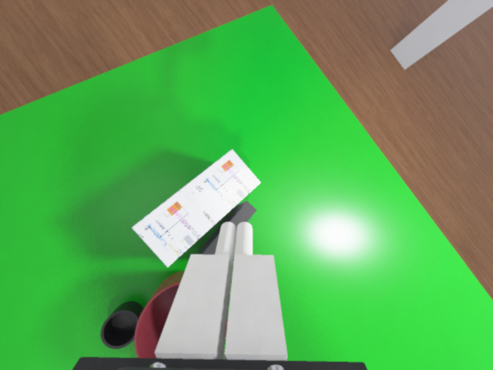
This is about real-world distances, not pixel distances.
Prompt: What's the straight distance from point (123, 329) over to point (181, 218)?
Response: about 6.5 in

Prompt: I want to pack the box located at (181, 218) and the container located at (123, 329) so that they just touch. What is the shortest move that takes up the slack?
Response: about 2.7 in

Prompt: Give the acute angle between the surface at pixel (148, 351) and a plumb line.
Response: about 2 deg

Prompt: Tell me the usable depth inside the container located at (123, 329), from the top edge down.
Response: about 1.0 in

